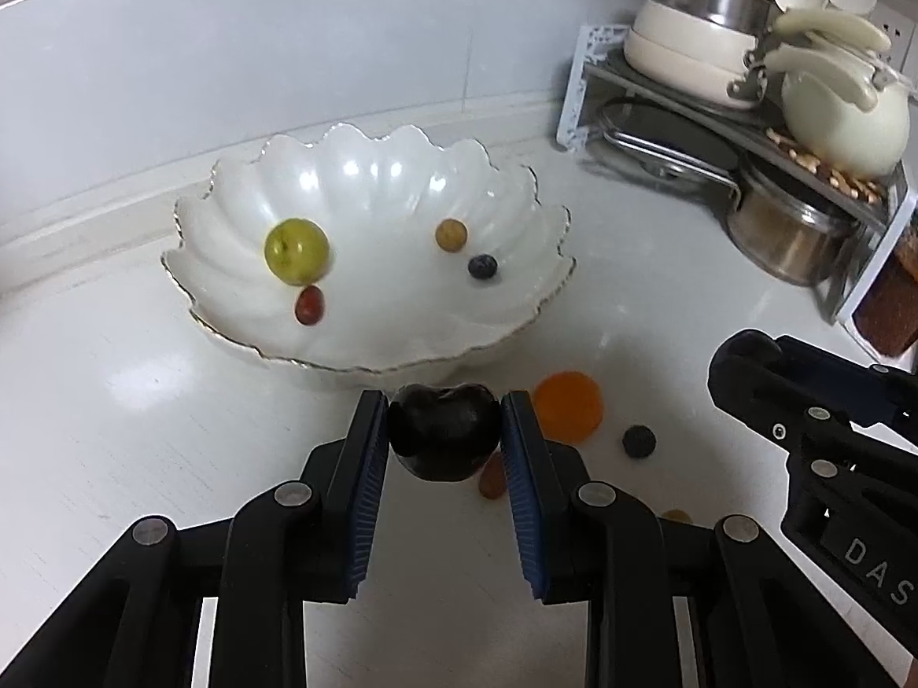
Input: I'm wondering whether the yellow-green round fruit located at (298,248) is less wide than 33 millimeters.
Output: Nope
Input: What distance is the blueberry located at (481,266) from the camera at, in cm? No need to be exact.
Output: The camera is 37 centimeters from the blueberry located at (481,266).
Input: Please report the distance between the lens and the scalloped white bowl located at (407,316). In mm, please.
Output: Maybe 343 millimeters.
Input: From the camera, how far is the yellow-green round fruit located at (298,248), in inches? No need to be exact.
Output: 13 inches or so.
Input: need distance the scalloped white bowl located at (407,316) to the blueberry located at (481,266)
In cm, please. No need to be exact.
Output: Roughly 7 centimeters in a straight line.
